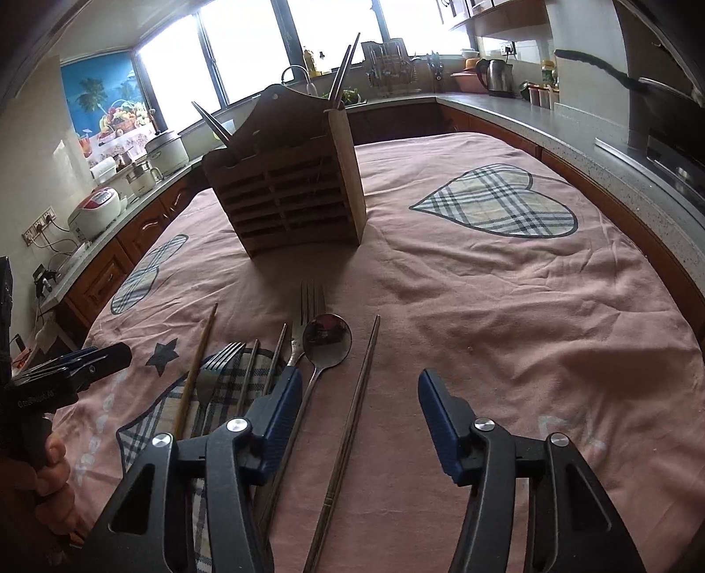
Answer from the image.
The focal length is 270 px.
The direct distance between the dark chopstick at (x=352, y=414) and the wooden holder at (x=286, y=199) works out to 20.6 centimetres.
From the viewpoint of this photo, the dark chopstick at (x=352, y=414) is 15.1 centimetres away.
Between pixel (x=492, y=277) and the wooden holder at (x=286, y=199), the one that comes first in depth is pixel (x=492, y=277).
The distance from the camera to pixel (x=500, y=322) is 16.1 centimetres.
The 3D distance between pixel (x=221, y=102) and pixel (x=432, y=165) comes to 218.0 centimetres.
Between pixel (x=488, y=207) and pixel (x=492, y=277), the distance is 12.2 centimetres.
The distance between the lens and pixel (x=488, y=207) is 27.1 centimetres.
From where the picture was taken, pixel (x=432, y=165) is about 39.4 centimetres away.
